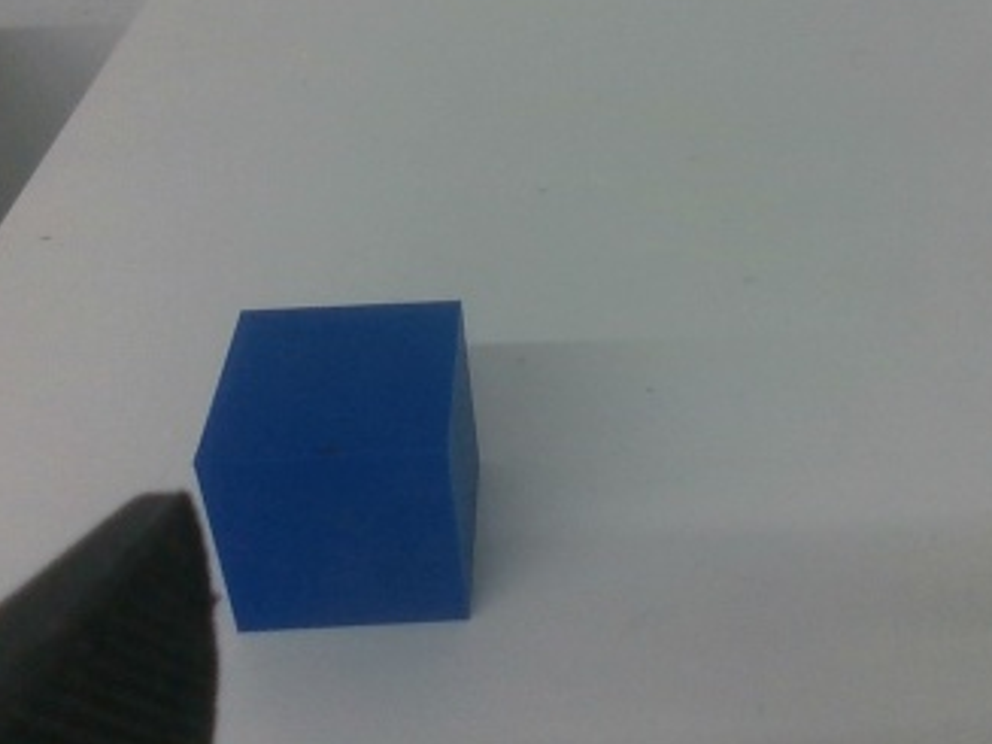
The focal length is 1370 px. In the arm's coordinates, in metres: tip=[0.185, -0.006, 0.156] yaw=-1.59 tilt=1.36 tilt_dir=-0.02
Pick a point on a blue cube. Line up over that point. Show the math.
Blue cube: pixel (338, 441)
Going straight down, the gripper lands: below the picture
Error right in the picture ≈ -0.056 m
Error up in the picture ≈ 0.120 m
Picture right, in the arm's axes = (cos(yaw), sin(yaw)) = (cos(-1.59), sin(-1.59)) = (-0.019, -1.000)
Picture up, in the arm's axes = (-sin(yaw), cos(yaw)) = (1.000, -0.019)
Move = error right × picture right + error up × picture up = -0.056 × (-0.019, -1.000) + 0.120 × (1.000, -0.019) = (0.121, 0.054) m
Goal = tip + move = (0.185, -0.006) + (0.121, 0.054) = (0.306, 0.048) m
Distance to move = √(0.121² + 0.054²) = 0.133 m
Already lined up (within 0.02 m)? 0.133 ≥ 0.02, so no
